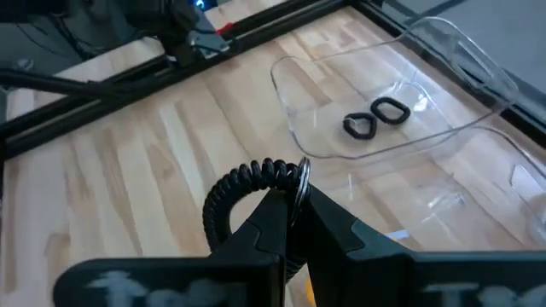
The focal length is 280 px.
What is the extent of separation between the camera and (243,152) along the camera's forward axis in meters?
0.428

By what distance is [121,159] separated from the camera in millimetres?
448

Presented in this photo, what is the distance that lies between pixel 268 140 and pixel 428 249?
0.843 feet

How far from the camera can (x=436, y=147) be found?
1.285 ft

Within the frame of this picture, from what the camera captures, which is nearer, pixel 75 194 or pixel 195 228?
pixel 195 228

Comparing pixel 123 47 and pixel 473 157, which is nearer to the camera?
pixel 473 157

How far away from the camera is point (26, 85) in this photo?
40.8cm

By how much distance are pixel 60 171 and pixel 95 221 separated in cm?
12.9

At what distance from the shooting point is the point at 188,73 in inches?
20.71

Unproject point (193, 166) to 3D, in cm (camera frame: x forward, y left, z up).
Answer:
(42.6, 12.0, -2.3)

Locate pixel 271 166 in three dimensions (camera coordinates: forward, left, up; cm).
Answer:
(10.3, 0.0, -0.5)

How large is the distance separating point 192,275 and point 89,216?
0.455 meters

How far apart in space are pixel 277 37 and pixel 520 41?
73.57 inches

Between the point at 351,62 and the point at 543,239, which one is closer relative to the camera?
the point at 543,239

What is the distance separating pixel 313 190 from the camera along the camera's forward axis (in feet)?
0.320

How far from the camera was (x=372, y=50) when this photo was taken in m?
0.510

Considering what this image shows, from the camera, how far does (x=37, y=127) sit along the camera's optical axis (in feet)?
1.615
